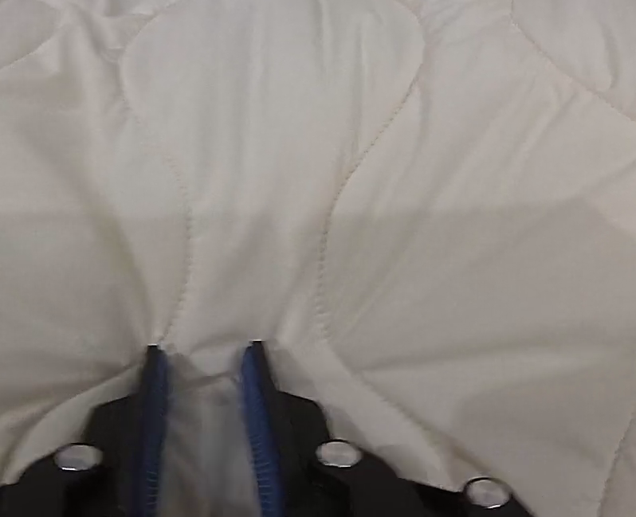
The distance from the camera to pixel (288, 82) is 6 in.
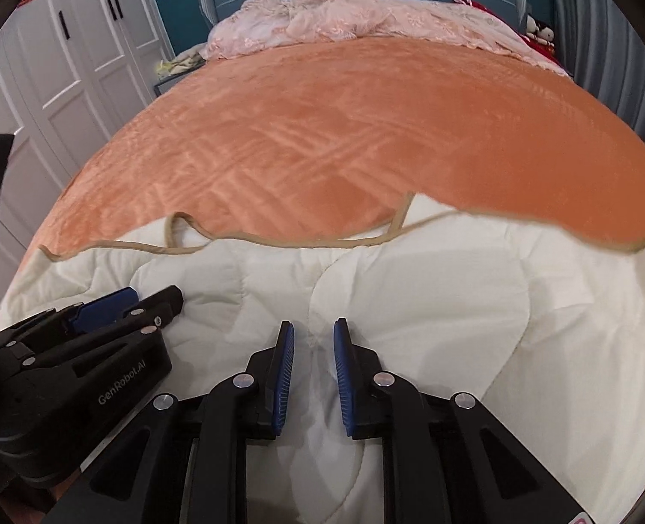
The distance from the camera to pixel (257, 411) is 3 in.
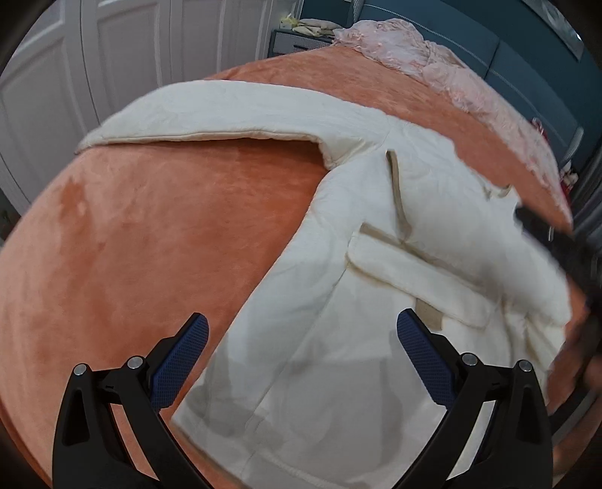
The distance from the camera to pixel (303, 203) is 9 in.
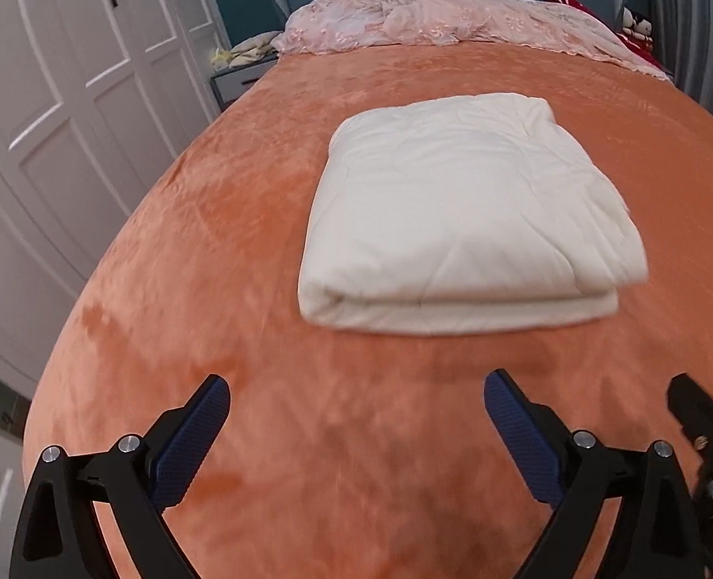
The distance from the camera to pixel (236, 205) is 16 in.
